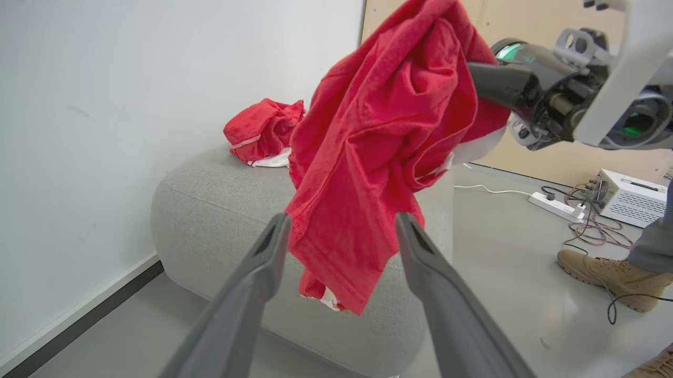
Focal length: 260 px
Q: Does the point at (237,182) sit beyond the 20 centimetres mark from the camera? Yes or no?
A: Yes
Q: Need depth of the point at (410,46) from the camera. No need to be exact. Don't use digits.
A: Fifteen centimetres
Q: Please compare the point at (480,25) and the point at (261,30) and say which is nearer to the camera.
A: The point at (261,30)
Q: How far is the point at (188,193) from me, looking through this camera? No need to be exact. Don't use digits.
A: Forty-five centimetres
